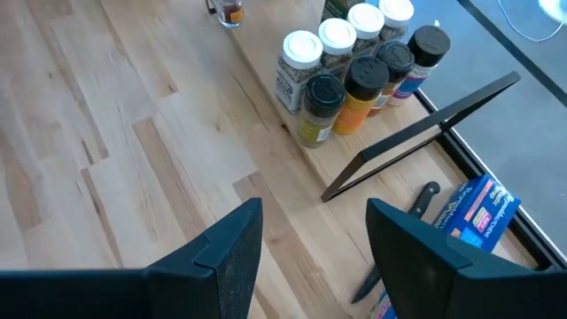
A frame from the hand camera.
If the photo is rotated 180 degrees, on which side of the black-handled knife at pixel column 431, row 189 does the jar at pixel column 325, row 93 appear, right or left? Return JSON.
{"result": "right"}

A curtain drawn sideways across the camera's view hides the black-handled knife at pixel column 431, row 189 sooner than the jar at pixel column 325, row 93. Was it drawn from the right or left? Return JSON.
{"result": "right"}

